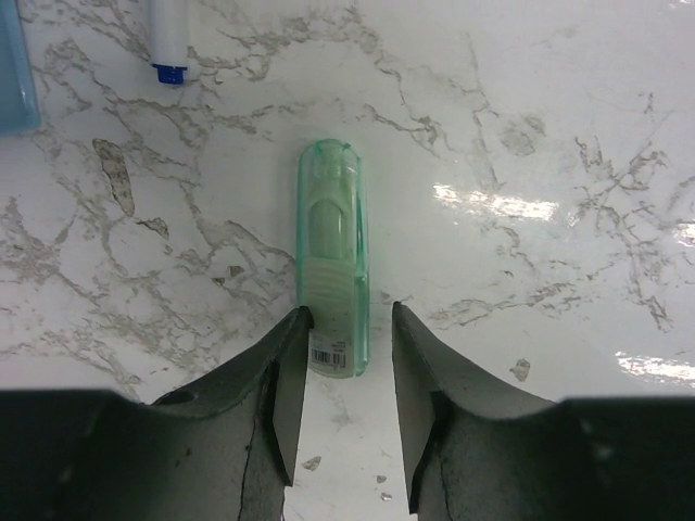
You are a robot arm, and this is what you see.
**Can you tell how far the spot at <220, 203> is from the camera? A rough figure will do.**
0.15 meters.

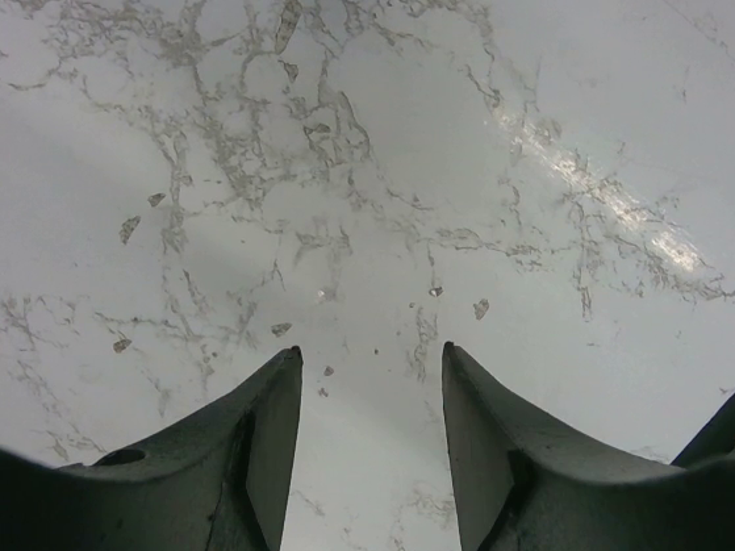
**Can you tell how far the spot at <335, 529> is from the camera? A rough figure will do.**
0.29 meters.

